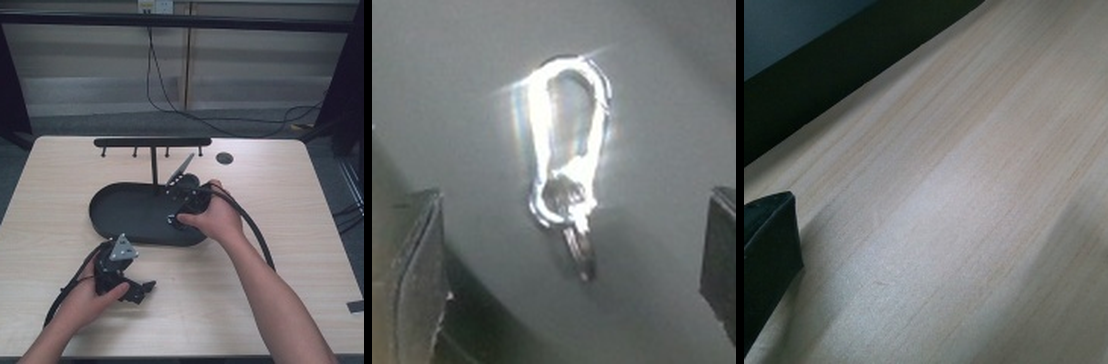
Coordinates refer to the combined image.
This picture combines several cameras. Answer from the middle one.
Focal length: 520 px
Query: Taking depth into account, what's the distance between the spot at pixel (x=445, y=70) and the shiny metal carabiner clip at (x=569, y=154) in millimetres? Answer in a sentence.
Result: The distance from the spot at pixel (x=445, y=70) to the shiny metal carabiner clip at (x=569, y=154) is 43 millimeters.
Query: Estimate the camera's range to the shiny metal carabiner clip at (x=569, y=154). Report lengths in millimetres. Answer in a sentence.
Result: The camera sees the shiny metal carabiner clip at (x=569, y=154) at a depth of 151 millimeters.
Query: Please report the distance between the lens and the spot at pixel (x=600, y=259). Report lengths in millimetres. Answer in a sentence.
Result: The distance from the camera to the spot at pixel (x=600, y=259) is 151 millimeters.
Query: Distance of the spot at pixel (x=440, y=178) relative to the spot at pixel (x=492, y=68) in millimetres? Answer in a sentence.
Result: The actual distance between the spot at pixel (x=492, y=68) and the spot at pixel (x=440, y=178) is close to 35 millimeters.
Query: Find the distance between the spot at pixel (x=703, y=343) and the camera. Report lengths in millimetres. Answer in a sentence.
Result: Looking through the camera, the spot at pixel (x=703, y=343) is about 152 millimeters away.
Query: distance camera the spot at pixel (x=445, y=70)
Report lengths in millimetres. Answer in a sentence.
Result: The spot at pixel (x=445, y=70) has a depth from the camera of 150 millimeters.
